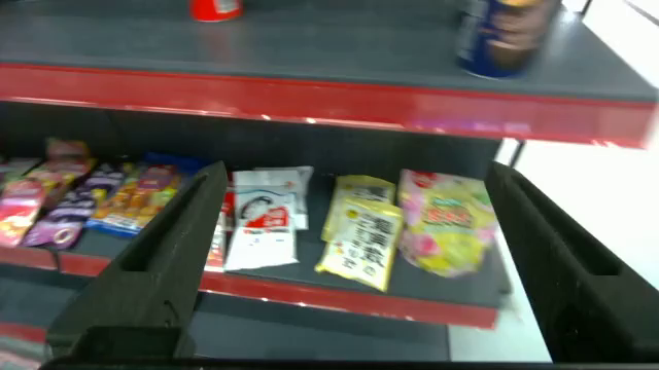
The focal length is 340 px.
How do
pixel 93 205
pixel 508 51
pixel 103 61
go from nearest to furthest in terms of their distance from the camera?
pixel 508 51, pixel 103 61, pixel 93 205

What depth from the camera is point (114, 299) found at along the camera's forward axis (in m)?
0.07

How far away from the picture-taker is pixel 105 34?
432mm

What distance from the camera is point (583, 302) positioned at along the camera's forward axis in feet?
0.25

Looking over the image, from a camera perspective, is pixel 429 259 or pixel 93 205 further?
pixel 93 205

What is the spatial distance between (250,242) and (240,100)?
40.2 centimetres

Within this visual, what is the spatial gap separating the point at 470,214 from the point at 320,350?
634 mm

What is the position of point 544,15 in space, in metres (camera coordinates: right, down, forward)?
(0.176, -0.141, 0.279)

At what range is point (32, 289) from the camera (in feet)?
3.58

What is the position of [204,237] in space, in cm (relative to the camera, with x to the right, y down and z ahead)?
(-3.8, 1.6, 10.4)

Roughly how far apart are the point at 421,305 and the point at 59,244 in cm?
74.6

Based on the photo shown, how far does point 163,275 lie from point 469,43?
1.083 feet

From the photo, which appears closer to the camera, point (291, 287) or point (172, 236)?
point (172, 236)

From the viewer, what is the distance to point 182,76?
0.34 metres

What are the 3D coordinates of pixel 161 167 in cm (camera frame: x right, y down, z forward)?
(-41.4, -4.7, 83.1)

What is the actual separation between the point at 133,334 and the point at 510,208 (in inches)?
4.23

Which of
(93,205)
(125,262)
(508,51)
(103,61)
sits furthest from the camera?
(93,205)

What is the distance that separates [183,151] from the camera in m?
0.87

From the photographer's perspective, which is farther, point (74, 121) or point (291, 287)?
point (74, 121)

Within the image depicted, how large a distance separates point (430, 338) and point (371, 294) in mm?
485

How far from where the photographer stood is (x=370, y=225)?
707mm

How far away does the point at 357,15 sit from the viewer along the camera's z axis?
468 millimetres

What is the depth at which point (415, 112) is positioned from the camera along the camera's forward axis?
1.055 ft
